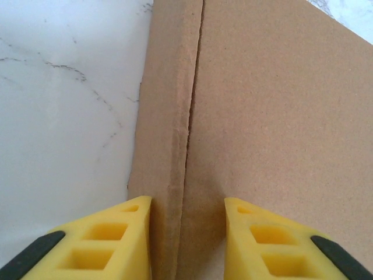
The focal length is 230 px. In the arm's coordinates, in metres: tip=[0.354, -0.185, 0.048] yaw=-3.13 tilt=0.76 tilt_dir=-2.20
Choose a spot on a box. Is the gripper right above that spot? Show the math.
Box: at (280, 116)
Going straight down, the gripper lands at: (183, 208)
Error right in the picture ≈ 0.065 m
Error up in the picture ≈ 0.047 m
Picture right, in the arm's axes = (cos(yaw), sin(yaw)) = (cos(-3.13), sin(-3.13)) = (-1.000, -0.012)
Picture up, in the arm's axes = (-sin(yaw), cos(yaw)) = (0.012, -1.000)
Move = error right × picture right + error up × picture up = 0.065 × (-1.000, -0.012) + 0.047 × (0.012, -1.000) = (-0.064, -0.048) m
New position = tip + move = (0.354, -0.185) + (-0.064, -0.048) = (0.290, -0.233) m
Length of the move = √((-0.064)² + (-0.048)²) = 0.080 m
Lined up (within 0.02 m)? 0.080 ≥ 0.02, so no
